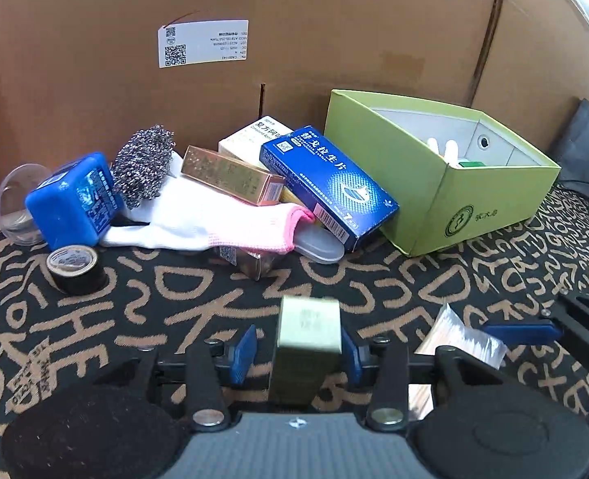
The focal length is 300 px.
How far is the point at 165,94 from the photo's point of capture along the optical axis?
0.230m

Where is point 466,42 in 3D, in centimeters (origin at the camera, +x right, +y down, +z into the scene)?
(23.7, -27.8, 30.5)

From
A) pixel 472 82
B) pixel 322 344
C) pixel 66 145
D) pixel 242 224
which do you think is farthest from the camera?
pixel 472 82

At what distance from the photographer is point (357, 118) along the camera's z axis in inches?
9.83

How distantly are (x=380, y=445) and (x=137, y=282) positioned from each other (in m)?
0.176

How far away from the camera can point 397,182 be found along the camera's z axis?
224 millimetres

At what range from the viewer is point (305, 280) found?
0.199 m

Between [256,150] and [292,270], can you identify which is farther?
[256,150]

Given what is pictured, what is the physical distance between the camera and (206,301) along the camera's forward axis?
0.577ft

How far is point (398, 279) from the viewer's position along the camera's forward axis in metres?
0.211

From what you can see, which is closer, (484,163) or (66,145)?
(66,145)

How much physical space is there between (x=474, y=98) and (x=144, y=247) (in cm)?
48.1

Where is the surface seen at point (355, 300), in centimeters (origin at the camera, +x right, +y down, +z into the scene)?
(3.9, 3.9, 19.2)

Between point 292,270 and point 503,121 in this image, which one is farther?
point 503,121

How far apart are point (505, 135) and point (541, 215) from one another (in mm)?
132

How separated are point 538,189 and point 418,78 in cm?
20.3

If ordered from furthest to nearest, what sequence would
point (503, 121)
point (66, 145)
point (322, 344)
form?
1. point (503, 121)
2. point (66, 145)
3. point (322, 344)

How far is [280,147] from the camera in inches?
9.22

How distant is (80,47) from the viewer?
16.4cm

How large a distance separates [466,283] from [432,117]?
232mm

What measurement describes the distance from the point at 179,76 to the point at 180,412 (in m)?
0.252

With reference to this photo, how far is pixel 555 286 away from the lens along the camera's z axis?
23.0 cm

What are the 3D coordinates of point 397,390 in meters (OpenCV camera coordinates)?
(0.026, 0.038, 0.067)
